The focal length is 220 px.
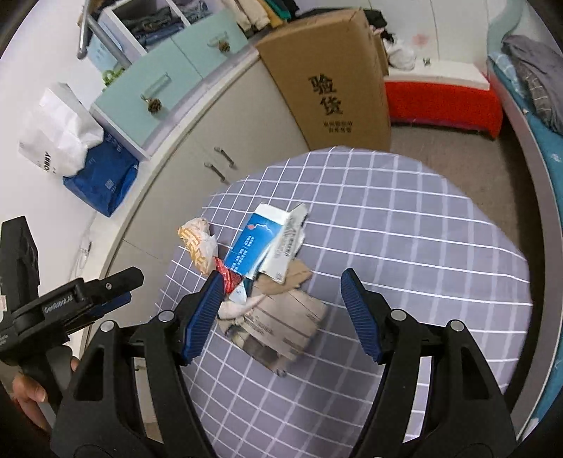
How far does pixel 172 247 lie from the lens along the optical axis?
0.619 meters

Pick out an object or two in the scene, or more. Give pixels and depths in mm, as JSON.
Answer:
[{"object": "flattened grey box", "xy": [281, 323], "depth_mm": 233}, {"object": "tall cardboard box", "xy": [334, 77], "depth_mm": 740}, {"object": "red bench", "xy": [439, 102], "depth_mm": 853}, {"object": "round table", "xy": [422, 240], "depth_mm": 221}, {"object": "blue bag", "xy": [102, 175], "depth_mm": 508}, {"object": "orange snack bag", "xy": [195, 242], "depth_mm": 328}]

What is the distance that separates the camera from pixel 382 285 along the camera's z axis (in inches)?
8.63

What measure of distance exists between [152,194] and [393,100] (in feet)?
4.161

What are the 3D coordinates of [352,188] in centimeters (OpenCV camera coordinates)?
(10.1, -4.1, 30.2)

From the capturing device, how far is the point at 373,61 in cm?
65.7

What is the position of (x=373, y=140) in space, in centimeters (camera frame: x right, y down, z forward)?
(45.1, -38.3, 97.2)

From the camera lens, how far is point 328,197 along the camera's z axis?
1.024 ft

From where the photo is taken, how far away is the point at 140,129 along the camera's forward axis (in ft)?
1.801

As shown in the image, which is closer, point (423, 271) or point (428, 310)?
point (428, 310)

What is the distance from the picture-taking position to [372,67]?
65.0 centimetres

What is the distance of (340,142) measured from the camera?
1.072 meters

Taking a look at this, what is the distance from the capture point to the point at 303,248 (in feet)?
0.950

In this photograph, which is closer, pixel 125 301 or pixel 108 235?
pixel 125 301

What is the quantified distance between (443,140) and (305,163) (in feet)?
3.938

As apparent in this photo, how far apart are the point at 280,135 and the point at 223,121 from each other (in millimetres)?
362

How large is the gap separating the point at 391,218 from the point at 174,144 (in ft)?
1.984

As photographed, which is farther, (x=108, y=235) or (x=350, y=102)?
(x=350, y=102)
